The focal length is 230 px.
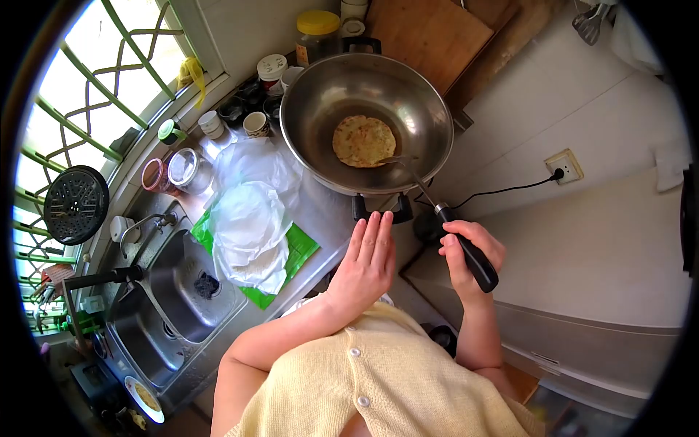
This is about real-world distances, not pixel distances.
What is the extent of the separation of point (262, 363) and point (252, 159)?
49.8cm

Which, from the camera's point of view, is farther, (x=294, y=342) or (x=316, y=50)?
(x=316, y=50)

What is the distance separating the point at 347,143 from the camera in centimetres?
50.9

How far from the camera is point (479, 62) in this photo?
38.3 cm

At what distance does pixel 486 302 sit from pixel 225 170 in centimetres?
64.4

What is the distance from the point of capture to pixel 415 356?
0.225m

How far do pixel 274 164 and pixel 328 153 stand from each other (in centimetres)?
15.9

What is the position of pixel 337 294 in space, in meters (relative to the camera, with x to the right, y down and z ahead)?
(-0.024, 0.101, 0.296)

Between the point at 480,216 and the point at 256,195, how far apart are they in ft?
3.267

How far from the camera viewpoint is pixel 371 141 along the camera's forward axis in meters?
0.517

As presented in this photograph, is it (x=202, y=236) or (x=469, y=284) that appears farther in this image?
(x=202, y=236)

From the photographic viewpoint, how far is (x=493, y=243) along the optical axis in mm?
220

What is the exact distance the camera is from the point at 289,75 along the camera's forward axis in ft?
1.684

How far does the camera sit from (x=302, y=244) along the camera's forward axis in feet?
1.786

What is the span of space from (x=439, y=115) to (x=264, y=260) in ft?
1.711

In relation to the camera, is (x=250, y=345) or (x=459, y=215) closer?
(x=250, y=345)

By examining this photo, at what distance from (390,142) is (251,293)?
1.661ft

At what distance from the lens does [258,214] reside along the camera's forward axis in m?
0.501

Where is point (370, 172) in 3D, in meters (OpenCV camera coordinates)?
(0.033, -0.110, 0.507)

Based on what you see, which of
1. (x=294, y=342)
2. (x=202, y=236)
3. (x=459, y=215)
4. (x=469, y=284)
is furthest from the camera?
(x=459, y=215)

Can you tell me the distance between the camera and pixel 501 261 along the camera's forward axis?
0.218 m

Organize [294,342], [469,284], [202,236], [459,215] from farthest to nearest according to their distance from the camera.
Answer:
[459,215], [202,236], [294,342], [469,284]

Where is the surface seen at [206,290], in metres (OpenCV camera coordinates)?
(-0.531, 0.247, 0.640)
